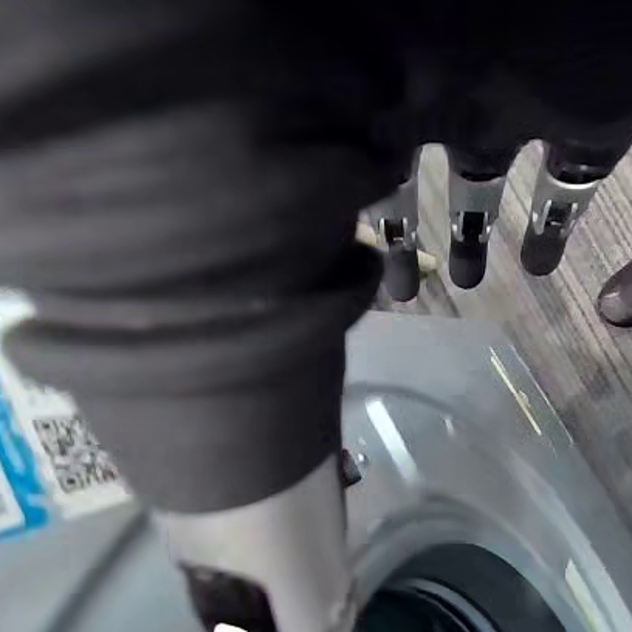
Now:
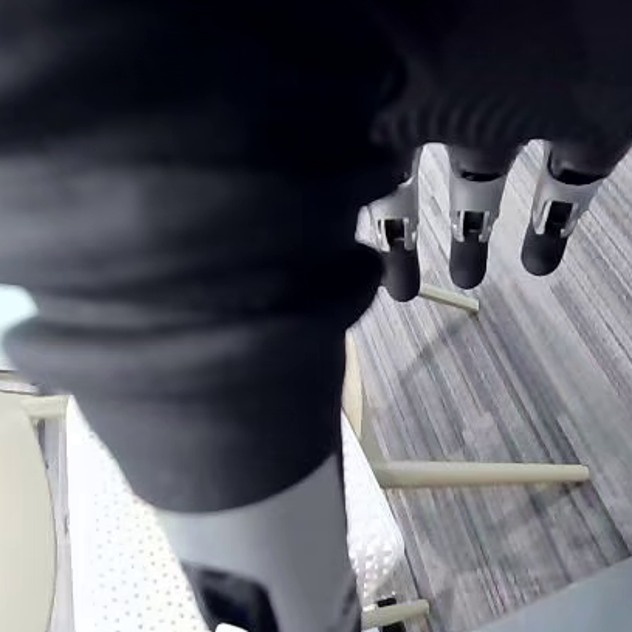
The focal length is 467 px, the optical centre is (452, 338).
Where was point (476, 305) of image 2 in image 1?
hidden
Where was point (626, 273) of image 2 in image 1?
hidden
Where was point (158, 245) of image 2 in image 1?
on the gripper
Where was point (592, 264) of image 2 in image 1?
hidden
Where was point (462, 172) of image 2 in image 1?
on the gripper
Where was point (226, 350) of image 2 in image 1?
on the gripper
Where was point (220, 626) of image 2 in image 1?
on the gripper
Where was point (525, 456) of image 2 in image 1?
hidden
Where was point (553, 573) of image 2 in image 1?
hidden
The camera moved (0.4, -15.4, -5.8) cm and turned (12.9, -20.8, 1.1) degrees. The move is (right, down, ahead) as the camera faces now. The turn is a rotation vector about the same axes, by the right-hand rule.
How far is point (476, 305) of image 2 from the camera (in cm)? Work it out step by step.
Same point in image 1: hidden, so can't triangulate
Depth ≈ 85.0 cm
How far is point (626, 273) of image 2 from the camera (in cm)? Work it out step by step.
Same point in image 1: hidden, so can't triangulate
Depth ≈ 66.9 cm
